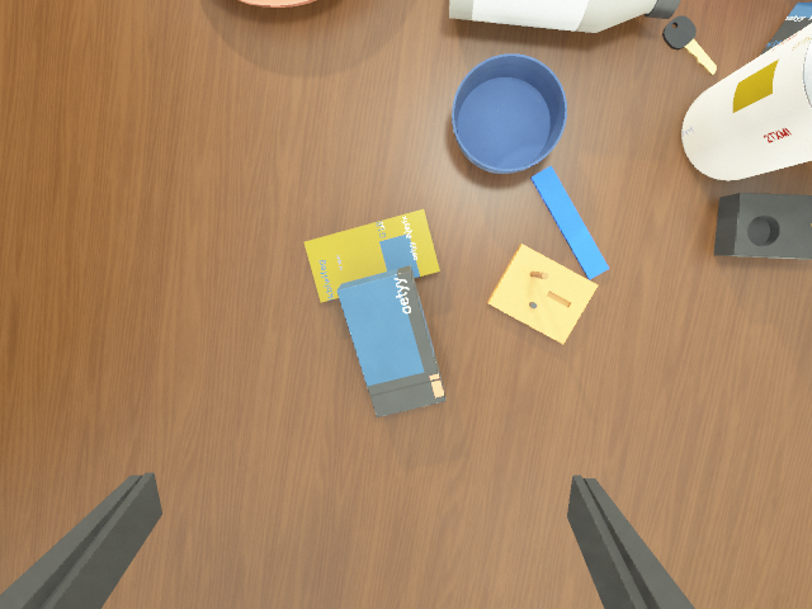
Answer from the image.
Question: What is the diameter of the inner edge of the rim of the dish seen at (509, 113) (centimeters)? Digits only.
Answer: 7.1

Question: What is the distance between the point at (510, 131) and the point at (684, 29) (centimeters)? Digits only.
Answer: 13.2

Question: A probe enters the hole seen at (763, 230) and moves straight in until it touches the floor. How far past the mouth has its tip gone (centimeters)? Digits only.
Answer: 0.9

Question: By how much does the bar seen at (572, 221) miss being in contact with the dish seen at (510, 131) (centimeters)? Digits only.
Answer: 0.8

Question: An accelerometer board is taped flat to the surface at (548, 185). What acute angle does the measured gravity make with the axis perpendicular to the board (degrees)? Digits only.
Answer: 0

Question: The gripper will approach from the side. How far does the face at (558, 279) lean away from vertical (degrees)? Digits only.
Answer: 90

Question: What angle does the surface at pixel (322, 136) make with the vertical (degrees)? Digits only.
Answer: 90

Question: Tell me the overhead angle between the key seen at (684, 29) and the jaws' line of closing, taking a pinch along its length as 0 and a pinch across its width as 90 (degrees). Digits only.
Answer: 49

